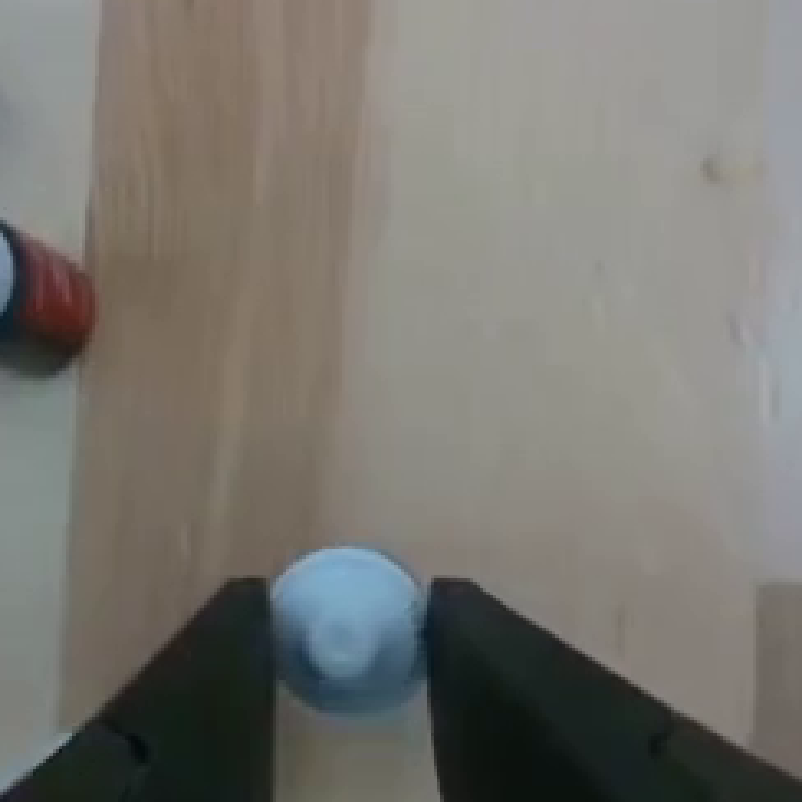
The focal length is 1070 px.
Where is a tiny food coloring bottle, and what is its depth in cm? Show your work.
Position in the image: (346, 632)
Edge pixels: (348, 547), (348, 714)
Span in the image = 714 - 547 = 167 px
True span ≈ 1.7 cm
Depth = focal length · true span / span in the image = 1070 · 1.7 / 167 = 10.9 cm
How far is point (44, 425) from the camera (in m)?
0.154
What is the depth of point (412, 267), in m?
0.142
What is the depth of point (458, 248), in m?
0.140
